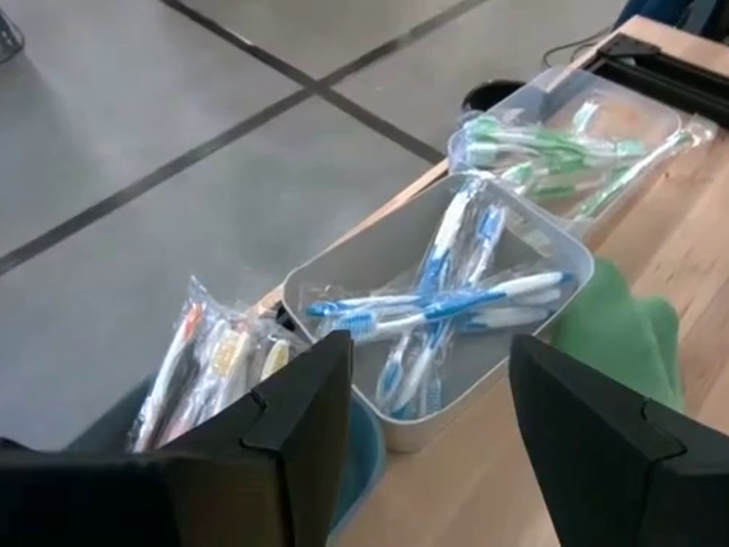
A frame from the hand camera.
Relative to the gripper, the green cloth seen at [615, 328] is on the right.
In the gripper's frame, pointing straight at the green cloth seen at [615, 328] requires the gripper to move down.
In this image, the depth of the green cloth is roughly 38.2 cm.
